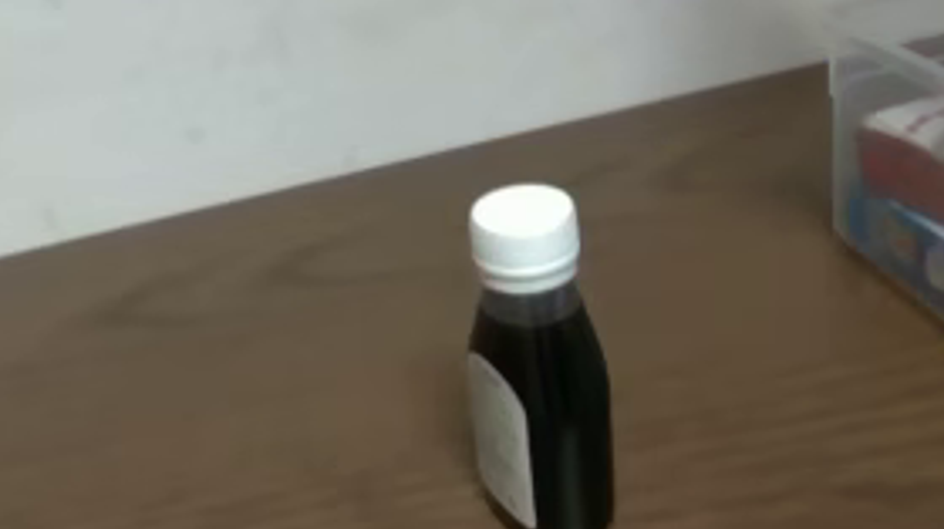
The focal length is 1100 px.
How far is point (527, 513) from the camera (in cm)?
34.0
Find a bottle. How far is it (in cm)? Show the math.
Location: (534, 368)
Edges: (468, 372), (606, 365)
Span in the image = √((606 − 468)² + (372 − 365)²) = 138 px
Real span ≈ 4.0 cm
Distance from the camera = focal length × real span ÷ span in the image = 1100 × 4.0 ÷ 138 = 31.9 cm
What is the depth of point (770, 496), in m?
0.351
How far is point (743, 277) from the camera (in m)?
0.466
